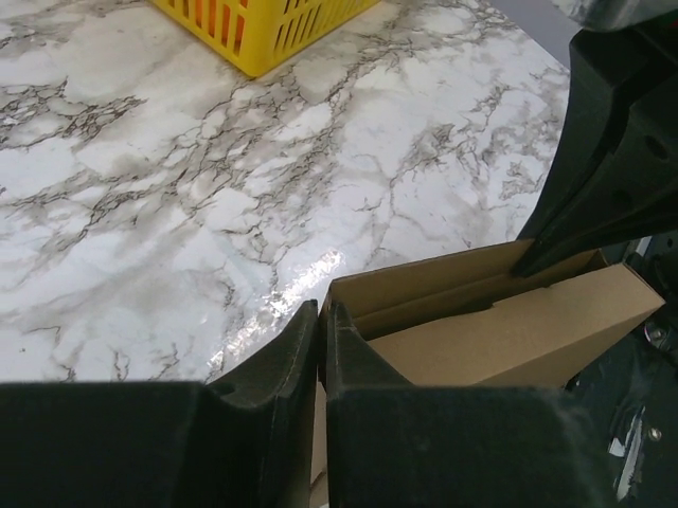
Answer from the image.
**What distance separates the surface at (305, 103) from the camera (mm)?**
393 mm

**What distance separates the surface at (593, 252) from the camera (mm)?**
227 mm

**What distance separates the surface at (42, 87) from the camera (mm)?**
308 mm

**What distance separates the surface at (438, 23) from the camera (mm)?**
545 mm

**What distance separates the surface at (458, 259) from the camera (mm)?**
171 mm

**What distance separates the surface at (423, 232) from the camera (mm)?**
368 mm

